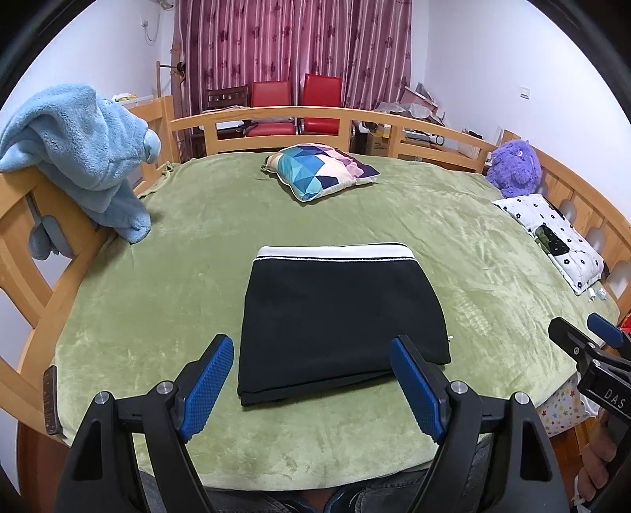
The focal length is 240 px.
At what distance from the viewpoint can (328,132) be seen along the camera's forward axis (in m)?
1.726

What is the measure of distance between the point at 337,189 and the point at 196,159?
0.756 m

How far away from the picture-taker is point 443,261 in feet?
1.877

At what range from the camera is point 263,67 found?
1634mm

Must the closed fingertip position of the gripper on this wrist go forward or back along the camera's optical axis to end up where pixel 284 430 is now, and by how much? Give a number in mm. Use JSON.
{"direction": "forward", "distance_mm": 151}

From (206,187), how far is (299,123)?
1.247 m

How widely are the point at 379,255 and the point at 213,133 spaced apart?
1016 mm

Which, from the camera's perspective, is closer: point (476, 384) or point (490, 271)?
point (476, 384)

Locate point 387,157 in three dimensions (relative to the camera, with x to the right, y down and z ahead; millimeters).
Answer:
(400, -614, 1129)

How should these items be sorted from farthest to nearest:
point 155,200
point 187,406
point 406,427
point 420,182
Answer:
point 420,182 > point 155,200 > point 406,427 > point 187,406

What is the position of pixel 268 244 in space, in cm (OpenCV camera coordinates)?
(-10.5, -7.1, 57.7)

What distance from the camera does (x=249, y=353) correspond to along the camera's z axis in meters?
0.335

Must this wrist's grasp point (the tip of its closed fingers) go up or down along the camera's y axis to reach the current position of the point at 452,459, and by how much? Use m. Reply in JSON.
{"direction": "down", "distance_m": 0.017}

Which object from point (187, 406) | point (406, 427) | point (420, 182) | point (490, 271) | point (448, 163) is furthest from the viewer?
point (448, 163)

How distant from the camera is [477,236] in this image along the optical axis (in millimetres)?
678

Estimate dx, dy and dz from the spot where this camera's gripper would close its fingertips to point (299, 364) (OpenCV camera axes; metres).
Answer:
(-0.017, 0.090, 0.189)

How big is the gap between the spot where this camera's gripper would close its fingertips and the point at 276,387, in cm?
20.3

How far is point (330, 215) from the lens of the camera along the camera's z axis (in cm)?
69.2

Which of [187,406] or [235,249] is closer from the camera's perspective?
[187,406]

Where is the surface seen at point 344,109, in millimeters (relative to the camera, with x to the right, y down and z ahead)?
(154, -782, 950)

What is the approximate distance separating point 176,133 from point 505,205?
5.685ft

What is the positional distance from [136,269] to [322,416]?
1.765 feet

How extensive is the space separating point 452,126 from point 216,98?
2.239 meters

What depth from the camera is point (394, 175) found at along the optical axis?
98.0 cm

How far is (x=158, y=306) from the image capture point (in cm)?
42.2

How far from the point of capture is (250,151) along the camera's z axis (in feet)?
3.520
